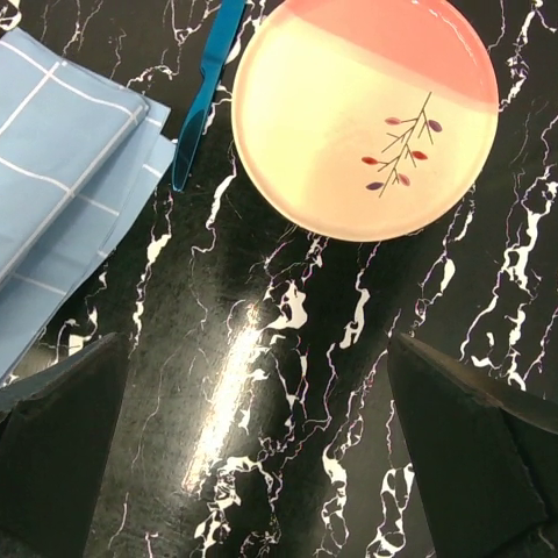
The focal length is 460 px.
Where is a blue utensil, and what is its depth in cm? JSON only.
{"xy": [224, 29], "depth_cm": 37.2}
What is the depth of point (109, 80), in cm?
37.8
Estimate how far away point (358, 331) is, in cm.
37.9
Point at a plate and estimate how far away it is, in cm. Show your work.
Location: (364, 104)
Edges: (233, 120), (496, 120)
Apparent size = 496 - 233 = 263 px
Physical size ~ 20.9 cm
Depth = focal length * physical size / apparent size = 460 * 20.9 / 263 = 36.6 cm
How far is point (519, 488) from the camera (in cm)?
7.4
